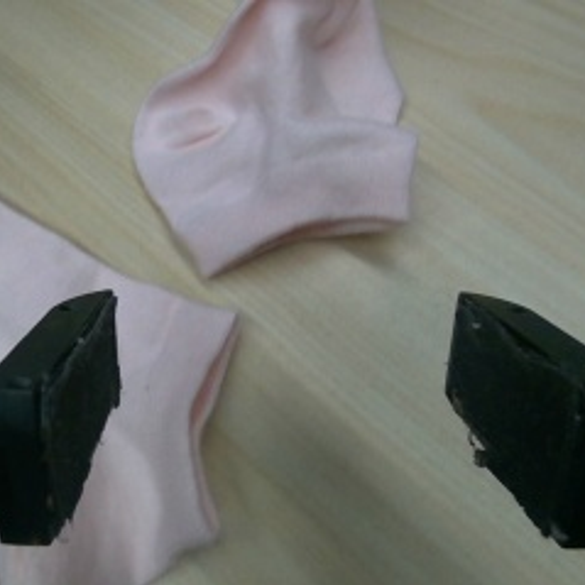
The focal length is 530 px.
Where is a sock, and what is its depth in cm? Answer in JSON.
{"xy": [275, 152], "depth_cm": 15.5}
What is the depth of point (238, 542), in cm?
13.8
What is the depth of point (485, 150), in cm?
17.0
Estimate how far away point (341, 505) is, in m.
0.14
